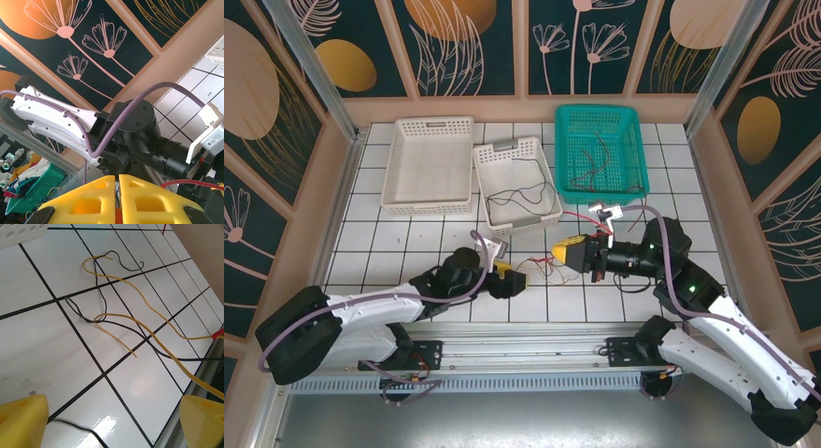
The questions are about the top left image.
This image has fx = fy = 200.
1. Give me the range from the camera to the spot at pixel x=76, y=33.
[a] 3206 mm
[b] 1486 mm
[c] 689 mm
c
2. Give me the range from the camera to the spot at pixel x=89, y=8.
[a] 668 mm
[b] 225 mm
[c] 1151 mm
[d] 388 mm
a
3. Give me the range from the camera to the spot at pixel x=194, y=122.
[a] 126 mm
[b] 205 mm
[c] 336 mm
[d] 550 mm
d
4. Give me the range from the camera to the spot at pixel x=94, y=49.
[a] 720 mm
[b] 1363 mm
a
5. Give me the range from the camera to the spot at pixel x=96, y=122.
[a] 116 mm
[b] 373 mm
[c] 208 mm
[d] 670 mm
b
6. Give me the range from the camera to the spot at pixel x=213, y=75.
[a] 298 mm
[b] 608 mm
b
